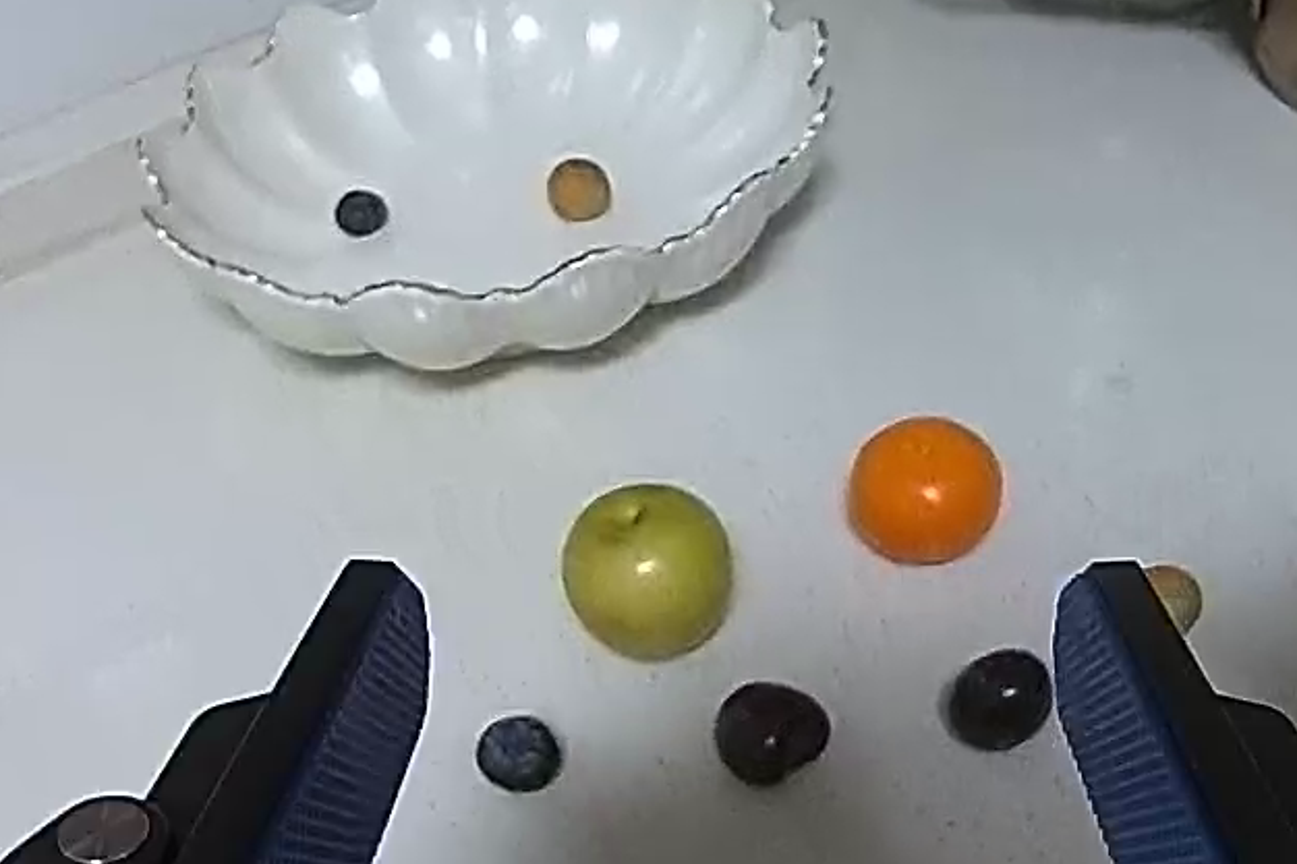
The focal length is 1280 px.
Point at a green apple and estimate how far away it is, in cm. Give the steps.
Location: (645, 566)
Opposite edges: (647, 485), (647, 659)
Apparent size = 659 - 485 = 174 px
True size ≈ 4.8 cm
Distance = focal length × true size / apparent size = 1280 × 4.8 / 174 = 35.3 cm
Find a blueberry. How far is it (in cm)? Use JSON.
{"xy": [519, 753], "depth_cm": 31.2}
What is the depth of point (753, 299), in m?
0.490
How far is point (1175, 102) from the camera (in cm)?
59.5
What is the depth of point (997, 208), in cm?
53.1
